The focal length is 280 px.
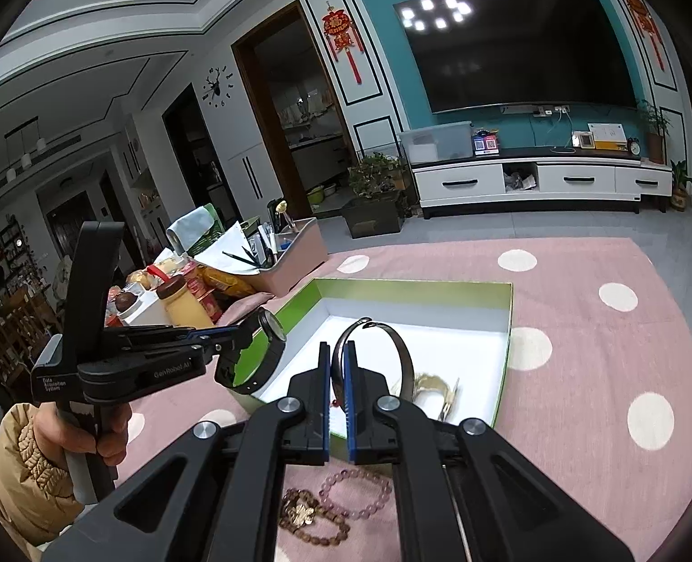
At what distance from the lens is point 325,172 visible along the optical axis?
11.376ft

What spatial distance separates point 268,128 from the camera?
2407 mm

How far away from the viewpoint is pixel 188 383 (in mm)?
386

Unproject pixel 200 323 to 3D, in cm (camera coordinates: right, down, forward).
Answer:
(-26.6, 7.9, 45.6)

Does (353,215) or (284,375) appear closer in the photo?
(284,375)

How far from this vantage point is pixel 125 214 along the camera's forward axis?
11.821 feet

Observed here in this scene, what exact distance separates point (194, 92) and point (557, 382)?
12.253ft

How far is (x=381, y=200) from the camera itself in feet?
5.971

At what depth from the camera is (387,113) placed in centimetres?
180.6

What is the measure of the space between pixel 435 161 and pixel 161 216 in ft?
11.943

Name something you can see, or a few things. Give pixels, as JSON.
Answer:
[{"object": "translucent lilac bead bracelet", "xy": [361, 491]}, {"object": "brown wooden bead strand", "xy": [304, 514]}]

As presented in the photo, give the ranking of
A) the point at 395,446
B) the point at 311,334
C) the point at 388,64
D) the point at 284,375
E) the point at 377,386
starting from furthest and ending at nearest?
1. the point at 388,64
2. the point at 311,334
3. the point at 284,375
4. the point at 377,386
5. the point at 395,446

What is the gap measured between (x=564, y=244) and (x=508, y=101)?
163.0 centimetres

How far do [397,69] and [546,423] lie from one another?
2.186m

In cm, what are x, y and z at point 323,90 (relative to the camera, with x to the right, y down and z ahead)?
(-31.1, -281.2, 339.2)

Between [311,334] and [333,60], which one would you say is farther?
[333,60]

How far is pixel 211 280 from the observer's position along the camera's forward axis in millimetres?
524

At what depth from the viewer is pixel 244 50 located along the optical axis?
1.944 metres
